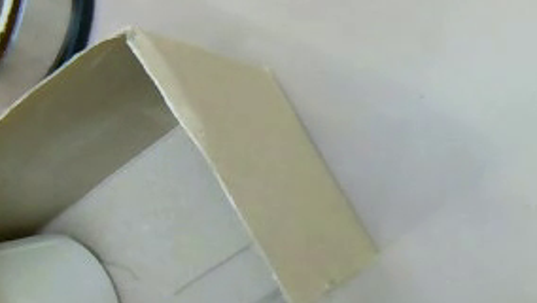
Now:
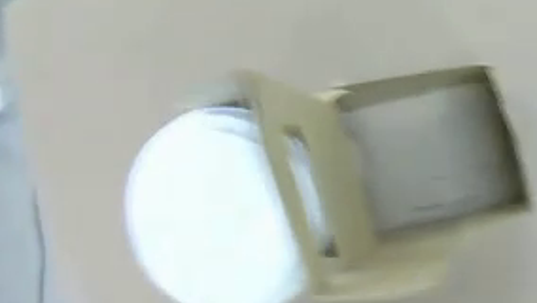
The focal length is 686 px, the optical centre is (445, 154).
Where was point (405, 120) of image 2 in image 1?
[153, 178]
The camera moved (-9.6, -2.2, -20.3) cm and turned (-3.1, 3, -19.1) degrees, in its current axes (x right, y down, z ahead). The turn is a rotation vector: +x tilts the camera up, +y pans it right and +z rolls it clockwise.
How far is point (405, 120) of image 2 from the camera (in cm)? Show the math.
In image 1: (153, 178)
Lens distortion: too large to triangulate
Estimated depth ≈ 44.9 cm
